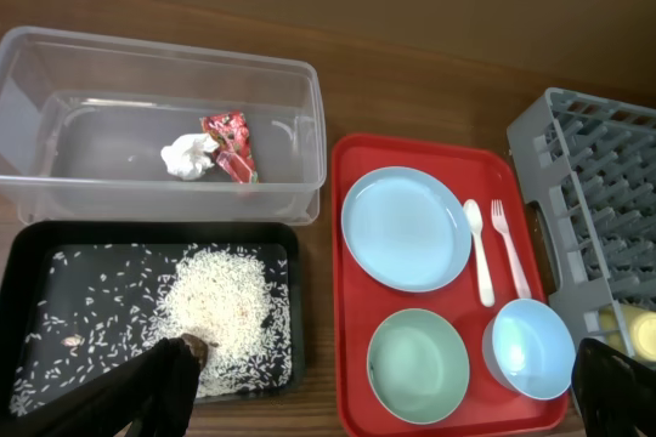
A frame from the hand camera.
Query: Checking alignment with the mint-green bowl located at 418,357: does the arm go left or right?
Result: right
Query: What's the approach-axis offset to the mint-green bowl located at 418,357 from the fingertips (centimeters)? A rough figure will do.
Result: 28cm
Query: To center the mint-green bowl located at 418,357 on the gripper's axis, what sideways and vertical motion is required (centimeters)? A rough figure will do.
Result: 4cm right and 28cm down
